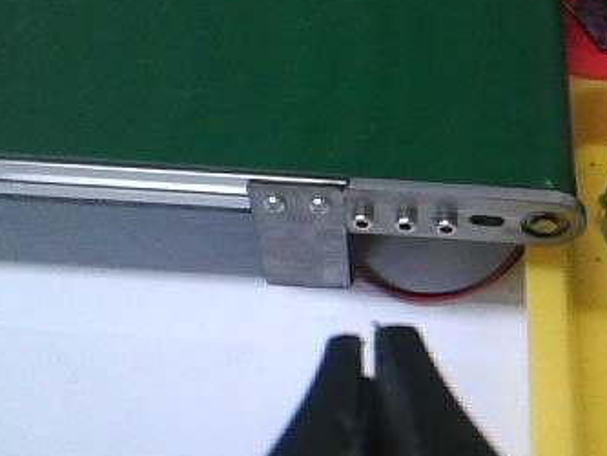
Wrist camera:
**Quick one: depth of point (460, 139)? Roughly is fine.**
Roughly 304 mm from the viewpoint.

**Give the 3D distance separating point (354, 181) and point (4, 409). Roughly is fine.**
Around 155 mm, point to point.

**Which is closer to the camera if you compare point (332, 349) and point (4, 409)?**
That's point (332, 349).

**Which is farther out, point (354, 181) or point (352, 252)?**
Point (352, 252), I'd say.

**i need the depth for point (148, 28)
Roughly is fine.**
Approximately 340 mm.

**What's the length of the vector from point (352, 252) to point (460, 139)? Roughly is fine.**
Best guess: 79 mm.

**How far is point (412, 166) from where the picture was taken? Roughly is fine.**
It's 299 mm away.

